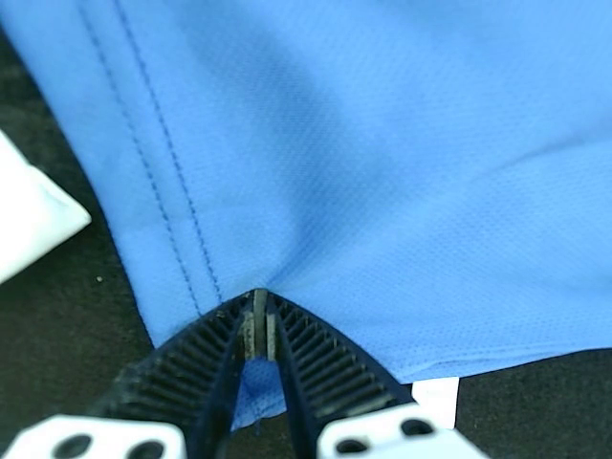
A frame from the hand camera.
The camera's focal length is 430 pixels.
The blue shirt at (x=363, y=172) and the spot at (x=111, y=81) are 7.1 centimeters apart.
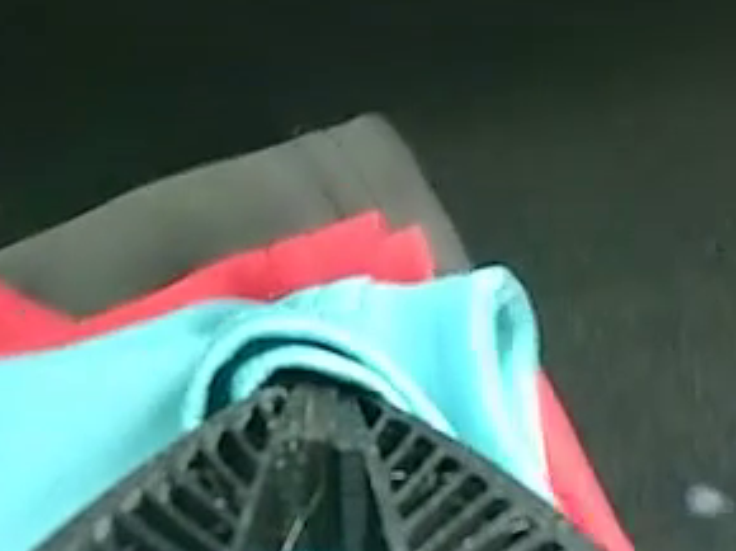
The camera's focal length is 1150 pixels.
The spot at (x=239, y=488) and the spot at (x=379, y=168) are 14.1 centimeters apart.
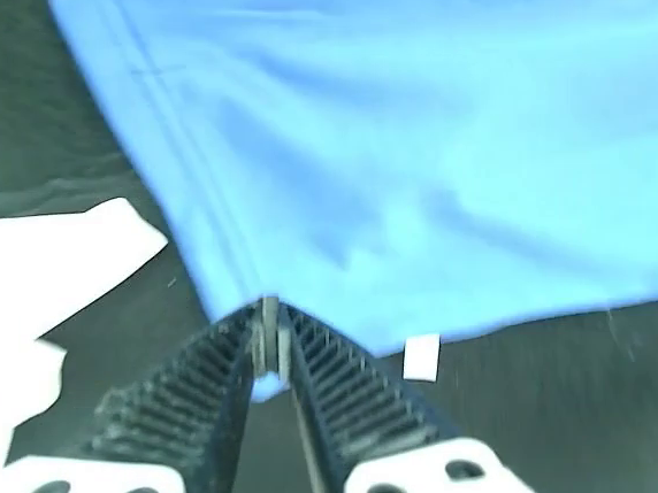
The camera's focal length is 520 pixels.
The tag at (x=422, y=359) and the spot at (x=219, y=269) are 8.7 centimeters apart.
